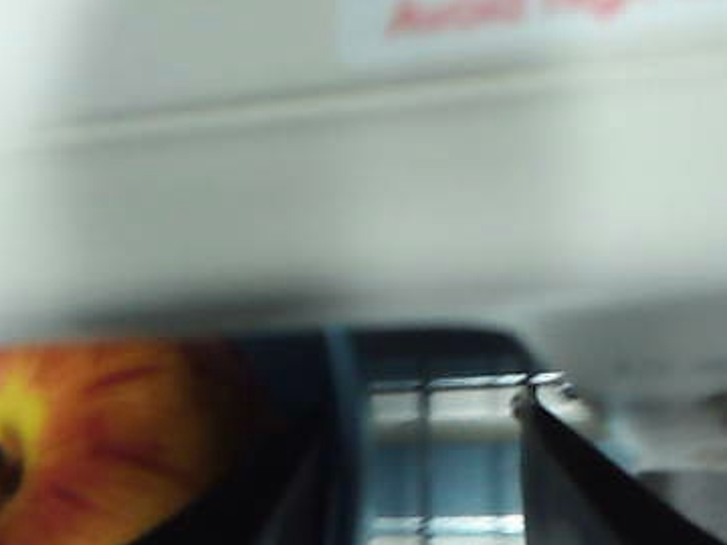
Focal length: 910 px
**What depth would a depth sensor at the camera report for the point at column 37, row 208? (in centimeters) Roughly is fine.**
Approximately 6 cm

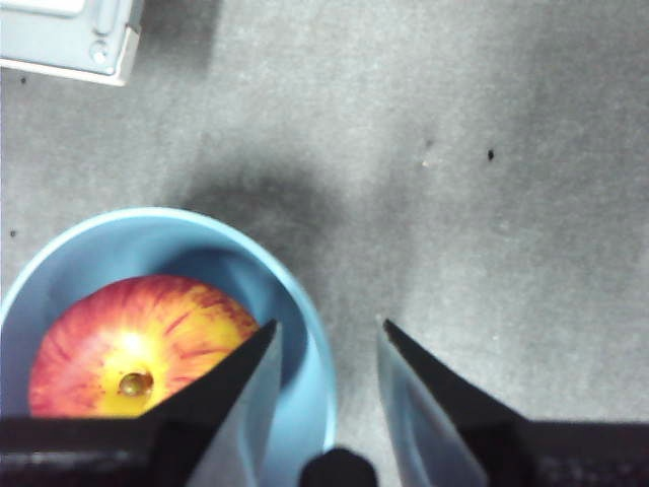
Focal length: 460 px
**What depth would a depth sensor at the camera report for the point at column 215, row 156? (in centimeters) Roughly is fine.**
Approximately 20 cm

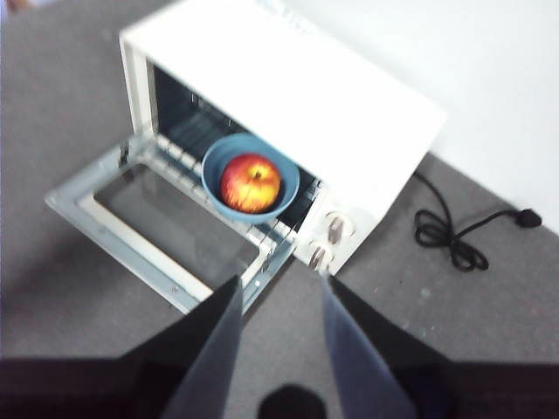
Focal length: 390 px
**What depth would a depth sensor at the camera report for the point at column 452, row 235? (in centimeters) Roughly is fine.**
Approximately 63 cm

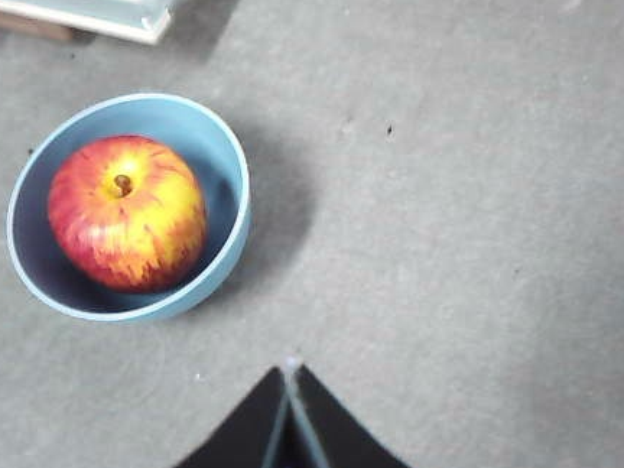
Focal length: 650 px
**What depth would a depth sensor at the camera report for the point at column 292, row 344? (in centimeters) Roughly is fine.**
Approximately 32 cm

